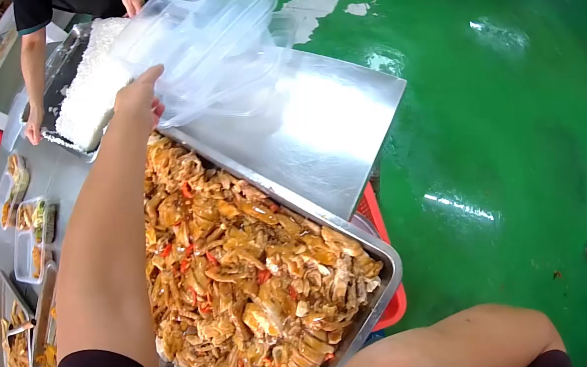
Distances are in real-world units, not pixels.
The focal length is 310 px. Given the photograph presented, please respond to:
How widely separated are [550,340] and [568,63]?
87.64 inches

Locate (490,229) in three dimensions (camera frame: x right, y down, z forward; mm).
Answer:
(868, 181, 1135)

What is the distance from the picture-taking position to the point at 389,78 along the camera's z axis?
484 millimetres

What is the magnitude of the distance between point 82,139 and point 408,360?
77.1 cm

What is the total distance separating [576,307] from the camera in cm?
94.4

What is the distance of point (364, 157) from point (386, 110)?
93mm

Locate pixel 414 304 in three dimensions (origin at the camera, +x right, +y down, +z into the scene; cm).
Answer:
(54.3, 54.1, 122.0)

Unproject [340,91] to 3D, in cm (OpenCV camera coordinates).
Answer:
(7.6, -15.7, 50.0)

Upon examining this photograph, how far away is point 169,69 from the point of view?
44.0cm

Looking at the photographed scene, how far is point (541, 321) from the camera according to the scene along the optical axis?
0.17 m

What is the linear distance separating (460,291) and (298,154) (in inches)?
43.04

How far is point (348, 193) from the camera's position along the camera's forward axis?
0.44 metres

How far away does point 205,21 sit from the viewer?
0.44 meters

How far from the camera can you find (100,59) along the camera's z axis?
0.65m

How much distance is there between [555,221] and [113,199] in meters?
1.62

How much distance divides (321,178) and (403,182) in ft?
3.16

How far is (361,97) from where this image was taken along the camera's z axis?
487 mm

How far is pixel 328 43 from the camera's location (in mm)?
1572
